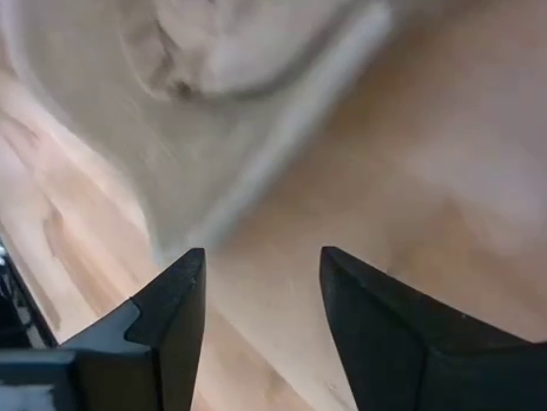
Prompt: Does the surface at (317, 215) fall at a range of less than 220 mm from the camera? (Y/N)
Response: Y

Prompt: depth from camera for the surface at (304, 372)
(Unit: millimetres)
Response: around 142 mm

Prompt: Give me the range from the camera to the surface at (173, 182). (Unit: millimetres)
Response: around 178 mm

